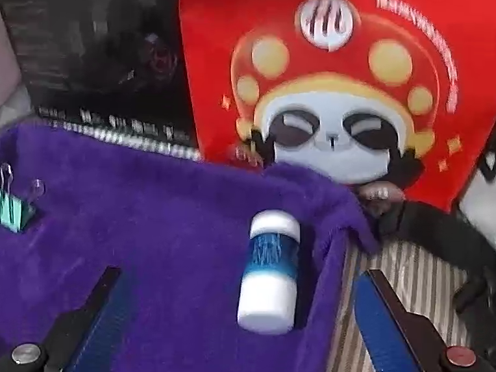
The white cylinder at pixel [269, 280] or the teal binder clip: which one is nearer the camera?
A. the teal binder clip B. the white cylinder

B

How far should the jaws open to grab the white cylinder at pixel [269, 280]?
A. 128 millimetres B. 81 millimetres C. 52 millimetres D. 33 millimetres

D

How long is the white cylinder at pixel [269, 280] at its longest point?
A. 21 millimetres B. 10 millimetres C. 85 millimetres D. 42 millimetres

C

